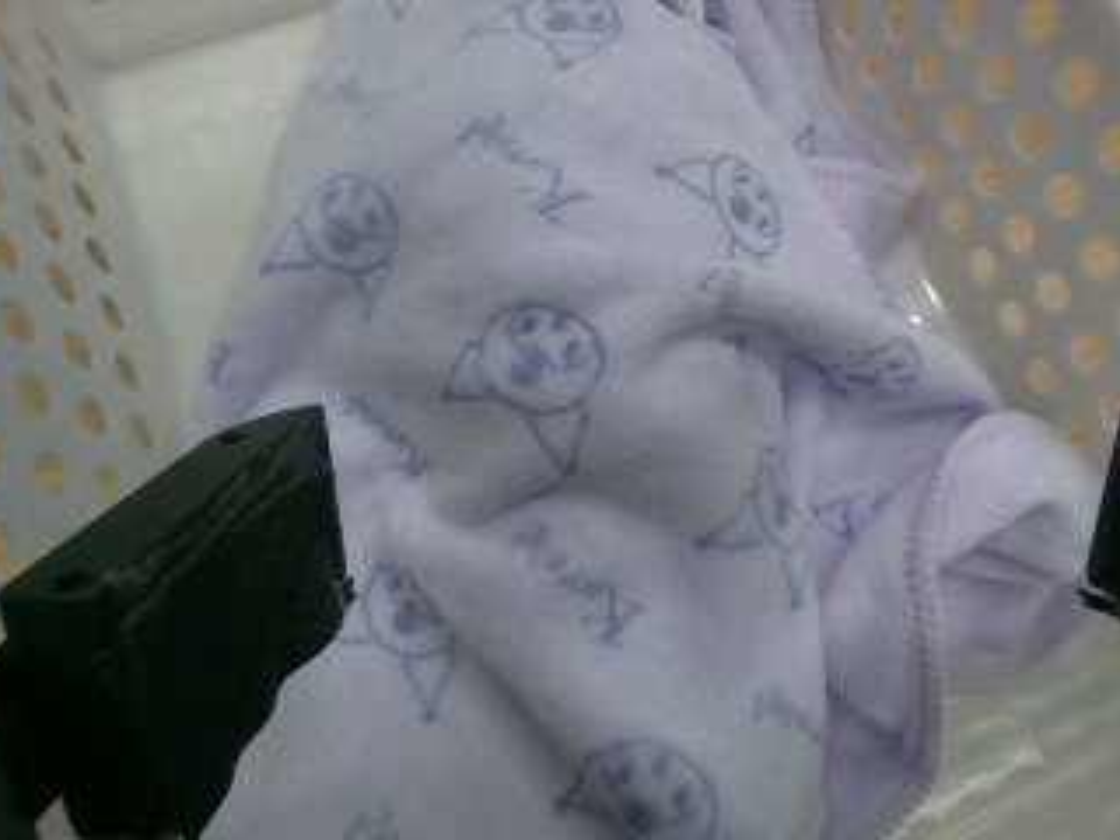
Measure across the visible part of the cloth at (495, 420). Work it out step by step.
Actual size: about 17.3 cm
Opposite edges: (197, 420), (1034, 420)
Apparent size = 1034 - 197 = 837 px
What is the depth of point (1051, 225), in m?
0.161
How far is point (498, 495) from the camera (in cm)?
12.6
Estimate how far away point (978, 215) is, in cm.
18.1
